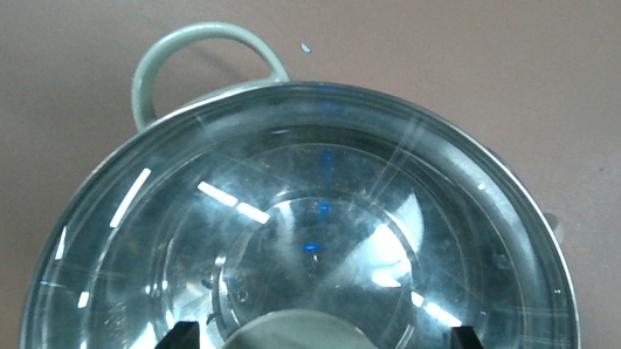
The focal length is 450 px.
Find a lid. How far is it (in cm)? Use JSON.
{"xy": [333, 199], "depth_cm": 30.1}
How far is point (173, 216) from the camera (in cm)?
23.0
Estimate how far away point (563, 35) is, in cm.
32.7
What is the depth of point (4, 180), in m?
0.318
